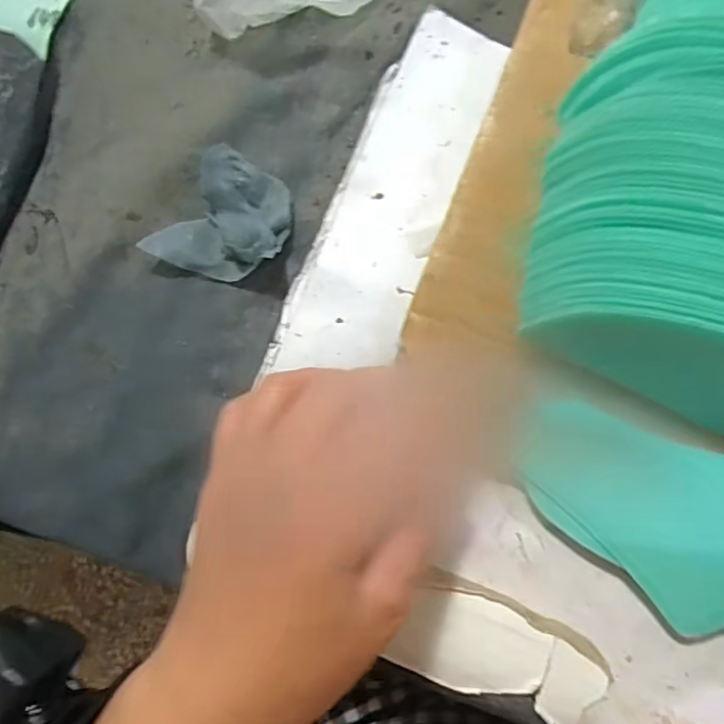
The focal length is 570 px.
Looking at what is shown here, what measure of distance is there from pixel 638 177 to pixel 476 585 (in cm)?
18.7

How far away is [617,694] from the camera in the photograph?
25.2 cm

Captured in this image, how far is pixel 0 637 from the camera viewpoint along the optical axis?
19.1cm

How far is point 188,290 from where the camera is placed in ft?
0.94

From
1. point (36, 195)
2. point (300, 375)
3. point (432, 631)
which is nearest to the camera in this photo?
point (300, 375)

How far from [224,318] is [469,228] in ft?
0.42

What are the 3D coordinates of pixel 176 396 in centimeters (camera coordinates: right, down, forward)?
(-9.1, 1.7, 27.9)

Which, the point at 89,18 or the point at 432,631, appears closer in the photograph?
the point at 432,631

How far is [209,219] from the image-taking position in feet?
0.94

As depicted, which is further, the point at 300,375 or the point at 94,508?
the point at 94,508

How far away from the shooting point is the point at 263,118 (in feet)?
0.96

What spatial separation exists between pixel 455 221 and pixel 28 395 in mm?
225

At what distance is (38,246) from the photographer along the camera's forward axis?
287 millimetres

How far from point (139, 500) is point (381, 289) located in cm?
15.5

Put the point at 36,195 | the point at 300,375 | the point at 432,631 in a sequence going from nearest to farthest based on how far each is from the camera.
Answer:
the point at 300,375 < the point at 432,631 < the point at 36,195

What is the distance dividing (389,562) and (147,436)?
0.14m

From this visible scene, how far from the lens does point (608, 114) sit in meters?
0.23

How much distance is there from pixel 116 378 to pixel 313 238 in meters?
0.12

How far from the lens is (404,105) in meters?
0.29

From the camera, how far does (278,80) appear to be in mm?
295

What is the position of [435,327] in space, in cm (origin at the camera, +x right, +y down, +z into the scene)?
(3.5, -1.6, 27.1)

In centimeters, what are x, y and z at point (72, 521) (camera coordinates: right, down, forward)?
(-14.2, 7.8, 27.9)

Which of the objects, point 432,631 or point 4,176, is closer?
point 432,631
